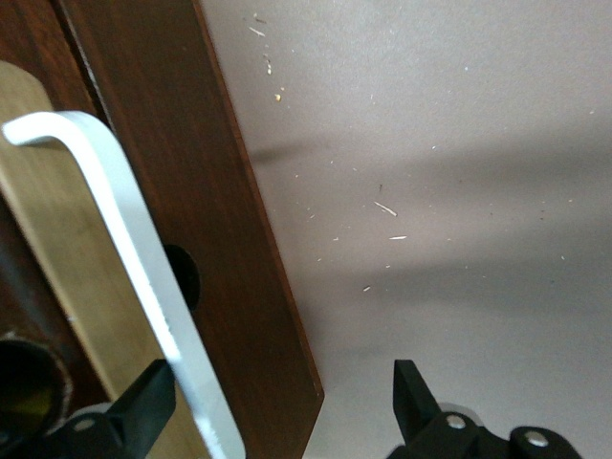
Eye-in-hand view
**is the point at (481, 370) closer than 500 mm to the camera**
yes

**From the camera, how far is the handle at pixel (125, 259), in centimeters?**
roughly 12.5 cm

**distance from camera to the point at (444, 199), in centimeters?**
roughly 24.0 cm

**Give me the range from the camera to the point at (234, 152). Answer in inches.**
roughly 10.2 in

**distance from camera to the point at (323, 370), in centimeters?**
roughly 32.2 cm

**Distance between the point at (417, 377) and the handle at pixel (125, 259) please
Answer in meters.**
roughly 0.110 m

